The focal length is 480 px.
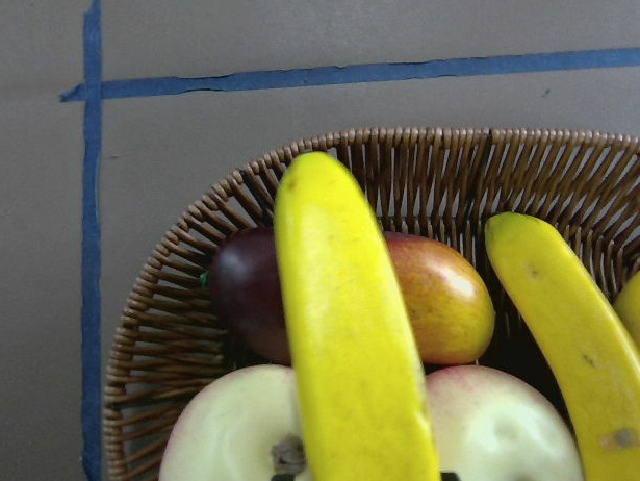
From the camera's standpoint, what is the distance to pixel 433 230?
0.767 ft

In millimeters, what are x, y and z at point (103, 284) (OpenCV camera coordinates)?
(-111, 23, 247)

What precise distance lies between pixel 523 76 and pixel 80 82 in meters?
0.238

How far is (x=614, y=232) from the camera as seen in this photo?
0.229m

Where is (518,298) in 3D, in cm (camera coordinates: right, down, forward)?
(8.1, 2.3, 19.5)

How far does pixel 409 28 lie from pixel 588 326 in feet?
0.578

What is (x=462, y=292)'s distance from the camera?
18.9cm

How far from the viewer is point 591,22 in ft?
0.852

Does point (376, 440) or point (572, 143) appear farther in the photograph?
point (572, 143)

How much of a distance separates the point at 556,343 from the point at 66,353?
0.745 feet

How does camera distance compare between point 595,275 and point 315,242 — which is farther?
point 595,275

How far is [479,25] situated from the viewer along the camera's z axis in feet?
0.853

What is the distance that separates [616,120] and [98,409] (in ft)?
1.005

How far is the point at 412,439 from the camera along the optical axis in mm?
125

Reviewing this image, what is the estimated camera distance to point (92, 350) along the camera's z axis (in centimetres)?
24.4

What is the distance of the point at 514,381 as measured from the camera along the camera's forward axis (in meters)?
0.184

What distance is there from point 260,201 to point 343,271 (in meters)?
0.089

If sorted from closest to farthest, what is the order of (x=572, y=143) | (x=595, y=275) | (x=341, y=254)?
(x=341, y=254) < (x=572, y=143) < (x=595, y=275)

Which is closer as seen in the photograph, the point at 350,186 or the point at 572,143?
the point at 350,186

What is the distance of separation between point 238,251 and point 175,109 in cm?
10.6

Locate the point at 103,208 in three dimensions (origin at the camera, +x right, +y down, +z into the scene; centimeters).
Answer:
(-11.3, -1.7, 25.1)

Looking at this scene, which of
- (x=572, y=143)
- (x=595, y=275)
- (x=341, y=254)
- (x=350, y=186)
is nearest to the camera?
(x=341, y=254)

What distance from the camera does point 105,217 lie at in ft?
0.823
